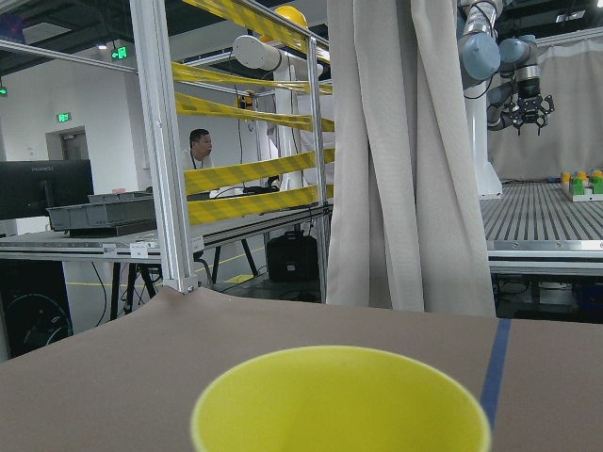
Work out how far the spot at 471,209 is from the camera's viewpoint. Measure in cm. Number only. 89.7
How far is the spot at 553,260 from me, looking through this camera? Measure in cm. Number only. 91.9
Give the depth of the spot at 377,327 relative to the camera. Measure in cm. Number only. 42.0
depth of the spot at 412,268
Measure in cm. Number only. 93.1
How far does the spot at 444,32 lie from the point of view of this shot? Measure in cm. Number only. 90.5
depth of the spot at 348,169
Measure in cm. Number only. 100.3
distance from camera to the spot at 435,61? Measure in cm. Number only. 90.4
